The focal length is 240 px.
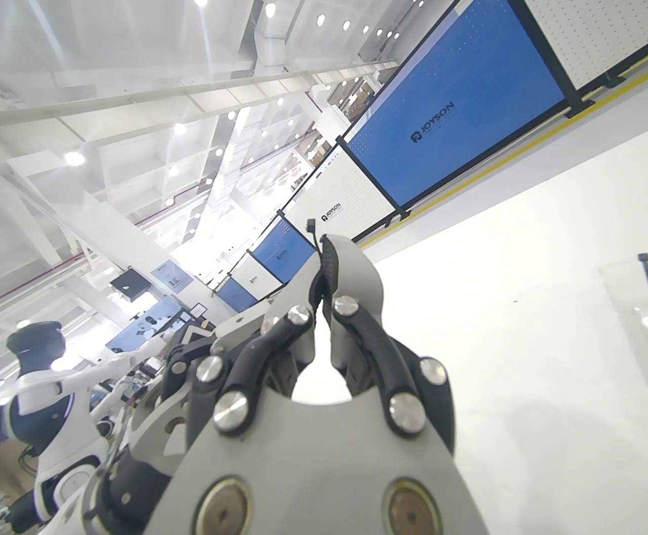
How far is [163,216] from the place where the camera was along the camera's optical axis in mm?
7575

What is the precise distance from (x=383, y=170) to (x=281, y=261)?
212.2 centimetres

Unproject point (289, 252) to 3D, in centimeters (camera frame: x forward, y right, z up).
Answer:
(347.9, -56.5, 6.1)

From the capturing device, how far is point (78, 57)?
423.4 cm

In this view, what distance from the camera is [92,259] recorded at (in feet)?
21.440

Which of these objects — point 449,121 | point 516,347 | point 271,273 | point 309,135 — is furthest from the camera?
point 309,135

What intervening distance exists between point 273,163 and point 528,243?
8868 mm

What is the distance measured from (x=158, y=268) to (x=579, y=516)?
6309 millimetres

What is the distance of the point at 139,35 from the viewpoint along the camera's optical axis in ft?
15.140

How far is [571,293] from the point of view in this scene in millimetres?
210

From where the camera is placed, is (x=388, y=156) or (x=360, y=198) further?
(x=360, y=198)

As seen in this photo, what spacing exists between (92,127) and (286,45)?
581.2 centimetres

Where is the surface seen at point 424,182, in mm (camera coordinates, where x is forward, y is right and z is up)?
(2229, 946, 715)

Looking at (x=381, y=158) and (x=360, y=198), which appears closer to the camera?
(x=381, y=158)

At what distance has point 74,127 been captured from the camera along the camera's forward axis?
4.576 metres

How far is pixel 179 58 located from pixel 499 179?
24.586ft

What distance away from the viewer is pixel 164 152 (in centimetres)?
643.0

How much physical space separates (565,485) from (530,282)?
173 millimetres

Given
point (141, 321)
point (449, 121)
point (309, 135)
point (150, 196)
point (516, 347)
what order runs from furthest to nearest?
point (309, 135), point (150, 196), point (141, 321), point (449, 121), point (516, 347)

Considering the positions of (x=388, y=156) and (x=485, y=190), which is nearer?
(x=485, y=190)

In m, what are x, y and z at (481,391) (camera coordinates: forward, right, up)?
(0.206, 0.139, -0.123)

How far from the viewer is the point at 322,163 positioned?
247.7 centimetres

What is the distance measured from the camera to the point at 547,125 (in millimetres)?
1635
